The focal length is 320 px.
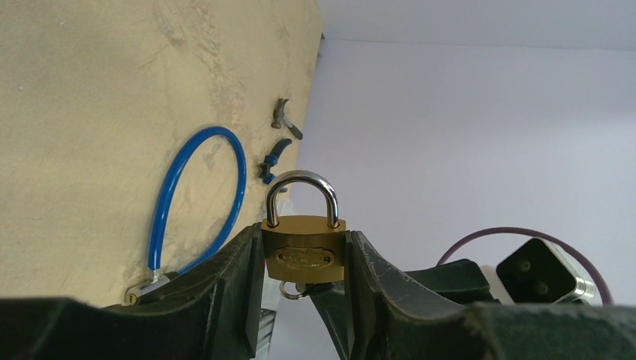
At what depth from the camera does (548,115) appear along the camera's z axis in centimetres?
73.9

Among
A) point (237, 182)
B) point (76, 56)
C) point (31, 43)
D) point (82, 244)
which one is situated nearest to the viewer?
point (31, 43)

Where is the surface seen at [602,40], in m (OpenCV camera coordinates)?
(0.639, -0.326, 0.729)

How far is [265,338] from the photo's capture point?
746 millimetres

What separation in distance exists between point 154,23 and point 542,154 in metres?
0.784

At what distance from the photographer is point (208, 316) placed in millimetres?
64

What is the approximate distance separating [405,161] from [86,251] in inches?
25.79

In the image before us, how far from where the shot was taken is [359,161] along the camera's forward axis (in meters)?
0.803

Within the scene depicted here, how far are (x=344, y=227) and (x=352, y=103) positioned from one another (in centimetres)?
74.1

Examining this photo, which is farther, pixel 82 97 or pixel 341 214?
pixel 341 214

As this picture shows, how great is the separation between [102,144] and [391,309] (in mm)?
304

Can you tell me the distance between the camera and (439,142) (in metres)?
0.774

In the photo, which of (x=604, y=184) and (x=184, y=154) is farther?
(x=604, y=184)

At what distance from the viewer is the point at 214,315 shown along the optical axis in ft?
0.224

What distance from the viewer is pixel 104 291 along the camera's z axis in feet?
0.996

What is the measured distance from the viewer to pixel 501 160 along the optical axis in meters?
0.736

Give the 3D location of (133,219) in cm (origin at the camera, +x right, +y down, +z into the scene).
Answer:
(-19.2, 3.7, 32.5)

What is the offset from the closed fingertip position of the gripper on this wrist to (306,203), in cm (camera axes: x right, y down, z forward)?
(-3.4, 2.8, 65.8)

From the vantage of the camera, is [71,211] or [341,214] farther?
[341,214]

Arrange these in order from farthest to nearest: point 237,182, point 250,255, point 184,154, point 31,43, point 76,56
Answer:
point 237,182 → point 184,154 → point 76,56 → point 31,43 → point 250,255

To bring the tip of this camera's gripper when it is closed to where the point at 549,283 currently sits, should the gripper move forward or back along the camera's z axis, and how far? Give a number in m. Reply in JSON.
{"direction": "forward", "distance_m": 0.057}

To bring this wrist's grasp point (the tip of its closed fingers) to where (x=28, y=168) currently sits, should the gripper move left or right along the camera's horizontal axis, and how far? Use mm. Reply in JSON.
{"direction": "left", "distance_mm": 201}

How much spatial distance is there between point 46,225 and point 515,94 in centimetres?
88.5

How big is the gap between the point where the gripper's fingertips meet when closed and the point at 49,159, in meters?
0.220

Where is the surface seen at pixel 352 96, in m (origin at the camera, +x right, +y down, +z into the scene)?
(0.076, -0.227, 0.848)

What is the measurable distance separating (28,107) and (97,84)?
5.7 centimetres

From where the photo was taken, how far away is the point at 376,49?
34.09 inches
